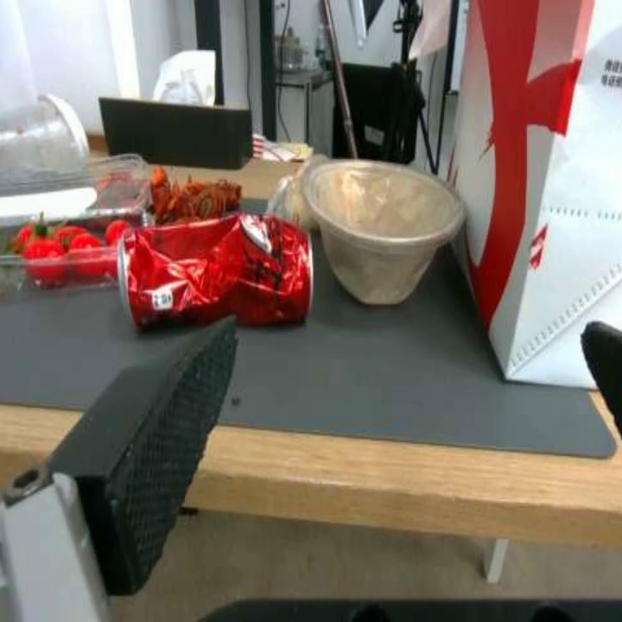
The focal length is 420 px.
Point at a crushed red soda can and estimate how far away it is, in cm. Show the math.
Position in the image: (243, 266)
Endpoints: (118, 273), (311, 266)
Size in pixels = √((311 − 118)² + (273 − 266)²) = 193 px
True size ≈ 13.3 cm
Depth = focal length × true size / size in pixels = 420 × 13.3 / 193 = 28.9 cm
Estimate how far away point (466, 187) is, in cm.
39.1
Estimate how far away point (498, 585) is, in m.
1.046
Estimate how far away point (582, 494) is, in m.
0.224
